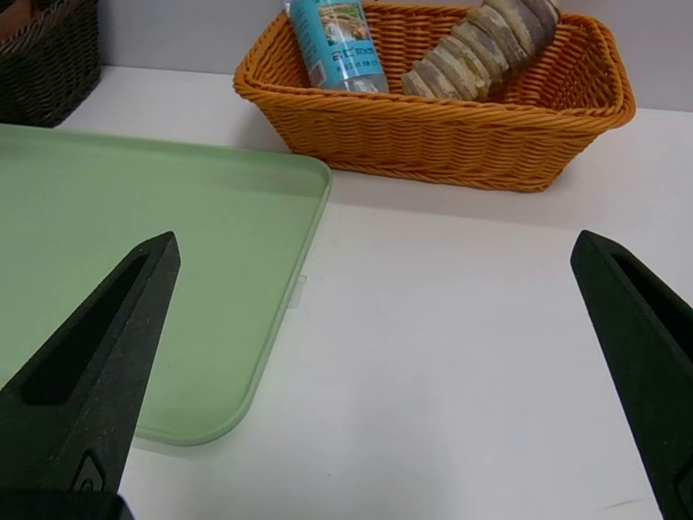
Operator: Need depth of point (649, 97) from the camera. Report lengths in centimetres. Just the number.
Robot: 52.4
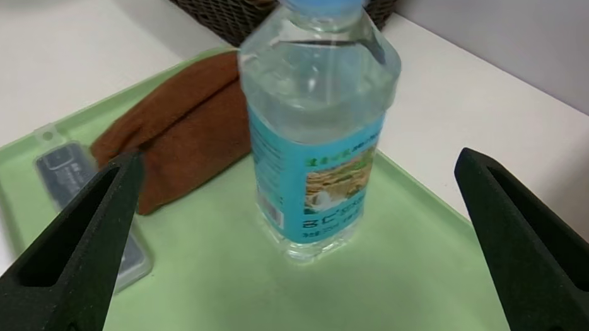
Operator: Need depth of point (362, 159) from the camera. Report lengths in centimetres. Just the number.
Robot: 19.6
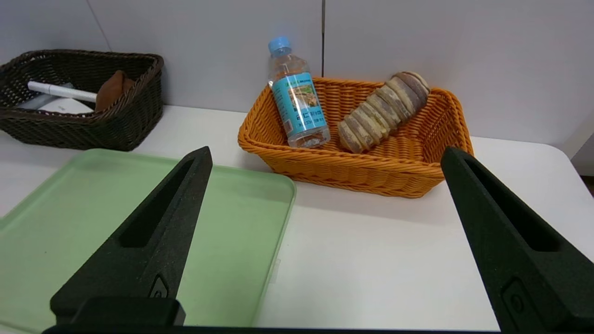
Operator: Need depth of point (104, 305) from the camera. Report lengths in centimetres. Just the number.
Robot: 6.1
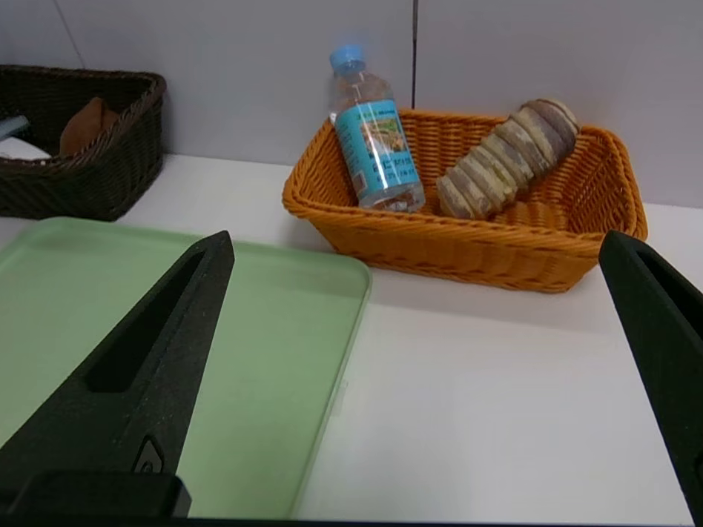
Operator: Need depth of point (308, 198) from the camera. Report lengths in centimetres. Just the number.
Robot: 43.7
